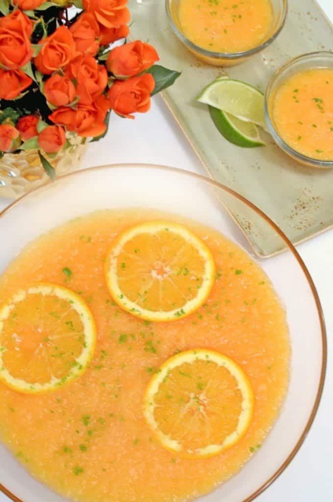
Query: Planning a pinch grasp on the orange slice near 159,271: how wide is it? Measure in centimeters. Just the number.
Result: 7.5
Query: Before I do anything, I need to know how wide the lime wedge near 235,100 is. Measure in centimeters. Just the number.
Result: 2.9
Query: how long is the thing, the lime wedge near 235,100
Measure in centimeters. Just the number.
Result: 5.3
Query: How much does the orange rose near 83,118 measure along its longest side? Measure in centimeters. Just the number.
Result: 3.6
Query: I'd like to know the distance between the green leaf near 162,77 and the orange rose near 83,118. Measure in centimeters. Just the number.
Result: 8.8
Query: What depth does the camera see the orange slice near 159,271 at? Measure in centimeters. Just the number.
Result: 64.9
